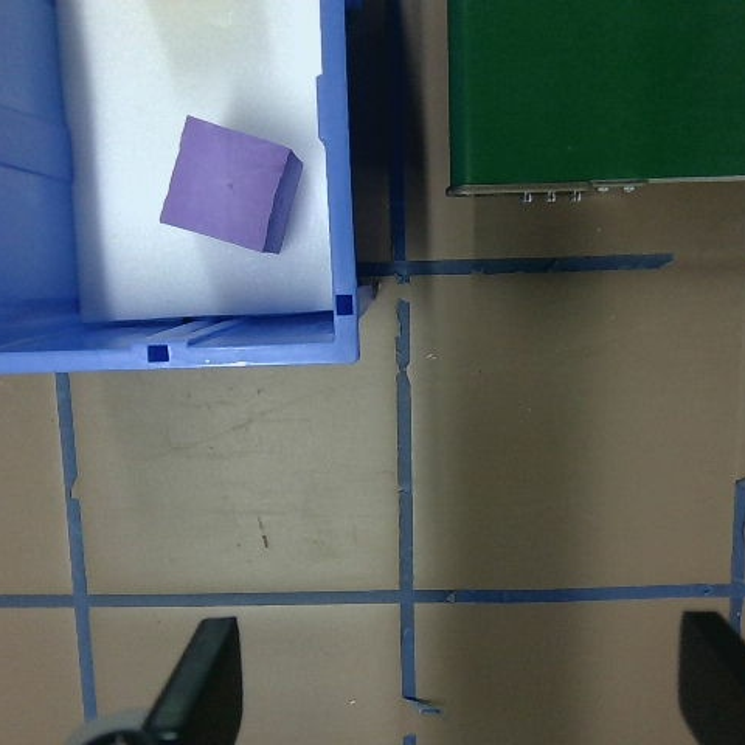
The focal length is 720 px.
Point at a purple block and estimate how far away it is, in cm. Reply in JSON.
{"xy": [228, 183], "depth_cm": 40.7}
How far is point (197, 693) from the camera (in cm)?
11.4
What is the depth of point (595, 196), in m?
0.475
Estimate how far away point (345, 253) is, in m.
0.355
